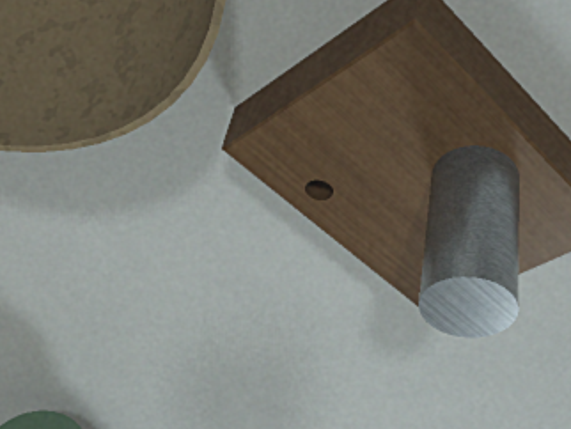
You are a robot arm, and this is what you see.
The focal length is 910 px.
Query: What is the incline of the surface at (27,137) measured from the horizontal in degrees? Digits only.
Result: 81
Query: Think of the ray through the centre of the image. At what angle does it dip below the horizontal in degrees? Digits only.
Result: 42
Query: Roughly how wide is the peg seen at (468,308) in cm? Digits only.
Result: 1.7
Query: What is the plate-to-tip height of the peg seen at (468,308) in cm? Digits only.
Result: 3.1
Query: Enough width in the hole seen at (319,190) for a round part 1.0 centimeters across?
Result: No
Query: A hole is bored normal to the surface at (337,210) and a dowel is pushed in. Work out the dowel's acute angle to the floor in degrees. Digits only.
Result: 90
